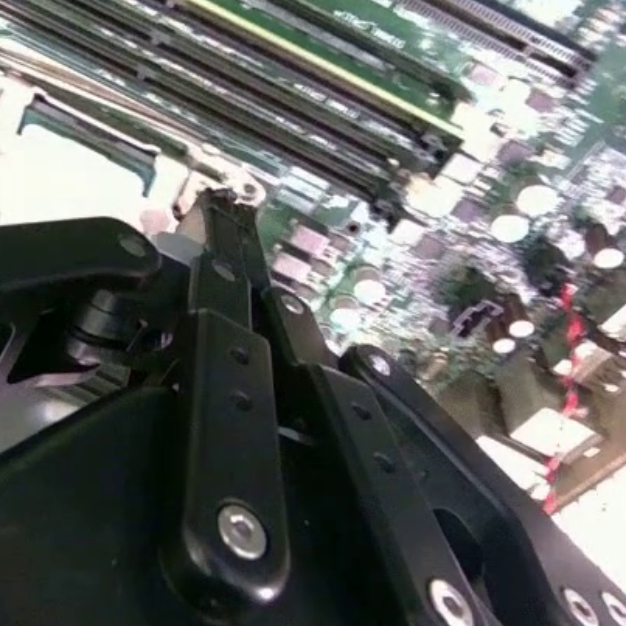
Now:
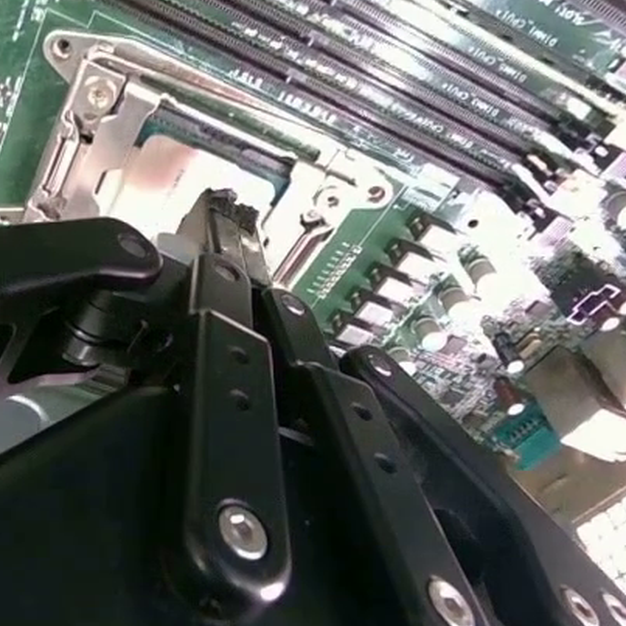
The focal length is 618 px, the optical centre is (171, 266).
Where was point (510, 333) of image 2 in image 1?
[415, 350]
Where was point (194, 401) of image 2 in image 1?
on the gripper
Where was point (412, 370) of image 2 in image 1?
hidden
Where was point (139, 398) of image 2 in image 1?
on the gripper
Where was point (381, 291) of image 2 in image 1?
hidden
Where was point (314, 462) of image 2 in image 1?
on the gripper
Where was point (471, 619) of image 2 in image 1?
on the gripper
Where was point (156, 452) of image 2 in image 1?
on the gripper
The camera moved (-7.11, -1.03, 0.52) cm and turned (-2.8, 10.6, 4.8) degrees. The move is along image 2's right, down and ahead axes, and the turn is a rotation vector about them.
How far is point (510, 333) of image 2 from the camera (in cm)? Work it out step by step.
In image 1: (415, 350)
Lens distortion: small
With the camera's turn undone = (415, 350) rotated by (2.8, -10.6, -4.8) degrees = (294, 301)
Shift in x = 294 - 510 = -216 px
Pixels from centre = 294 - 171 = 123 px
Depth = (focal length × move right - pixels from centre × move ahead) / shift = (618 × (-7.11) - 123 × 0.52) / (-216) = (-4393.98 - 63.96) / (-216) = -4457.94 / (-216) = 20.6 cm
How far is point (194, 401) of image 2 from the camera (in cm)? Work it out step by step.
In image 1: it moves with the camera, so can't triangulate
Depth by eye ≈ 8.1 cm
